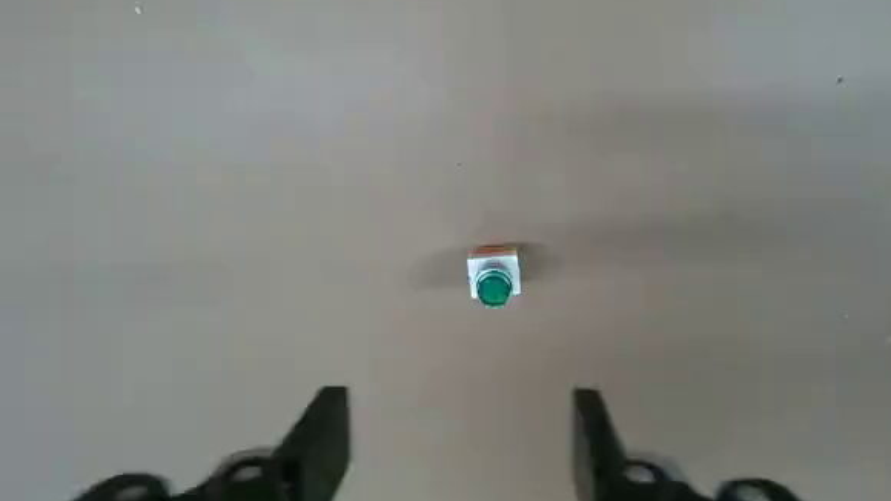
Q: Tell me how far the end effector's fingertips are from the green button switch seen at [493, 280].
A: 248 millimeters
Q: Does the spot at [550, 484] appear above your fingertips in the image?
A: no
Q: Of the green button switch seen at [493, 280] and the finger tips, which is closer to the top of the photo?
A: the green button switch seen at [493, 280]
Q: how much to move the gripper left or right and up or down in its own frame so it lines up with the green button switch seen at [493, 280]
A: 4 millimeters right, 22 millimeters down
